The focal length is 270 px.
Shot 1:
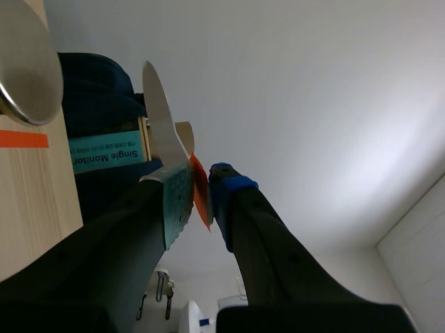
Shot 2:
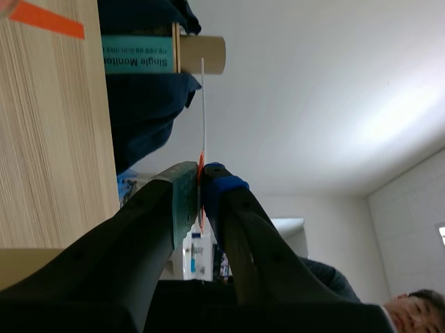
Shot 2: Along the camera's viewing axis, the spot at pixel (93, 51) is 0.39 m out.
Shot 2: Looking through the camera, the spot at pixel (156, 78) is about 0.51 m away.
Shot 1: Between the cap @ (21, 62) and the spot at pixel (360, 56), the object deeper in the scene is the spot at pixel (360, 56).
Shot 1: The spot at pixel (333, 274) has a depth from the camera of 2.36 m.
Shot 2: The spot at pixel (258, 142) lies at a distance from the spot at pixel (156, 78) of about 1.21 m.
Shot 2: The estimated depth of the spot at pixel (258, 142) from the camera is 1.67 m.
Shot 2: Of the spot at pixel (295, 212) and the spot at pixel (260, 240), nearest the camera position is the spot at pixel (260, 240).
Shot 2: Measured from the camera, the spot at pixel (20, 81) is 0.24 m away.
